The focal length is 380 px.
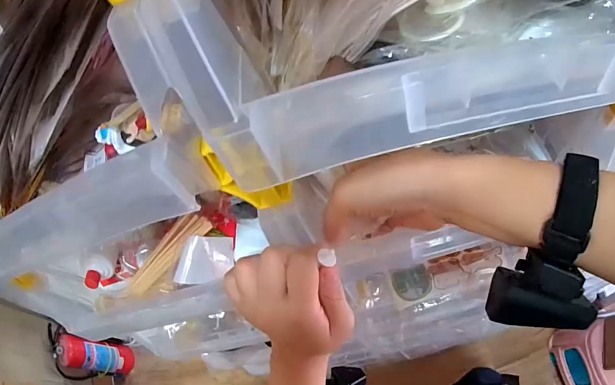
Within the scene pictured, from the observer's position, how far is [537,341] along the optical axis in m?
1.06

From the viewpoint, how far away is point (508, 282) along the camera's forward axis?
0.635 ft

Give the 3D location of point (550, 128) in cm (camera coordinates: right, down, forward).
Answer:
(25.2, -7.4, 34.2)

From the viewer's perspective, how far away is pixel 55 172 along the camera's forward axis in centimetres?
25.9

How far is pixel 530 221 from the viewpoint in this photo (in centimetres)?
19.0

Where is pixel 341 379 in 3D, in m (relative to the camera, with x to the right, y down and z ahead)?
(0.028, 0.177, 0.334)

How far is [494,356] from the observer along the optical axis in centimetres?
112.7

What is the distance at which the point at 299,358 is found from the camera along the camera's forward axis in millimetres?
275

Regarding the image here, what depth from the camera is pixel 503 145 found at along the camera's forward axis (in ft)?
1.20

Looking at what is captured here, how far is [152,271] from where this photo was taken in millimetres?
342

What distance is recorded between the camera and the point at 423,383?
4.070ft
